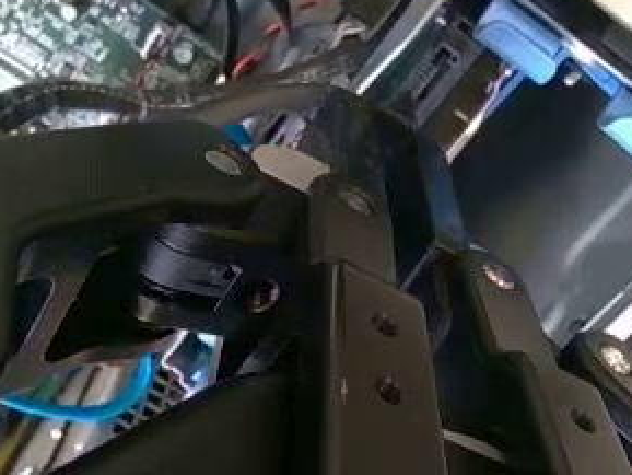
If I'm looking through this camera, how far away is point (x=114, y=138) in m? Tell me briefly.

Depth: 0.104 m.

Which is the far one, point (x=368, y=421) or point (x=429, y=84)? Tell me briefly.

Farther: point (x=429, y=84)

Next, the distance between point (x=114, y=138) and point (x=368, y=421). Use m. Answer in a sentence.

That's roughly 0.047 m.

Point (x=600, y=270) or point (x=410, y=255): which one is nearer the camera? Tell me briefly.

Should be point (x=410, y=255).

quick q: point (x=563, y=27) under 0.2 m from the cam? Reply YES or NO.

YES

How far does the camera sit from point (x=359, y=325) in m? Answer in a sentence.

The camera is 0.093 m from point (x=359, y=325).

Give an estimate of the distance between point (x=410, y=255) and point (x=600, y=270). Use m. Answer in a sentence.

The distance is about 0.083 m.

